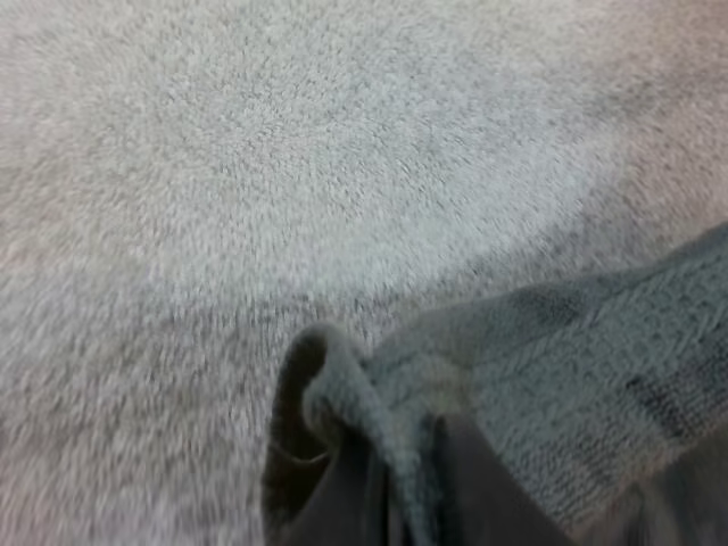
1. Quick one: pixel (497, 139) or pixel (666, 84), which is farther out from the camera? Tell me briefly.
pixel (666, 84)
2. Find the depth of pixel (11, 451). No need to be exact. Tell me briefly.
Estimated at 19 cm.
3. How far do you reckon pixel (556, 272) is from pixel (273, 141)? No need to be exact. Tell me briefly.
Somewhere around 12 cm.
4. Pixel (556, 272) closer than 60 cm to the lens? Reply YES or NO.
YES
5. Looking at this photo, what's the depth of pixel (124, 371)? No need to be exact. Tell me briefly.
It's about 20 cm away.
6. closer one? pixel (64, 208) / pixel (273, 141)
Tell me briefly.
Going with pixel (64, 208).
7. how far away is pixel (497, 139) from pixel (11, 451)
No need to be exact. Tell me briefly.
20 cm
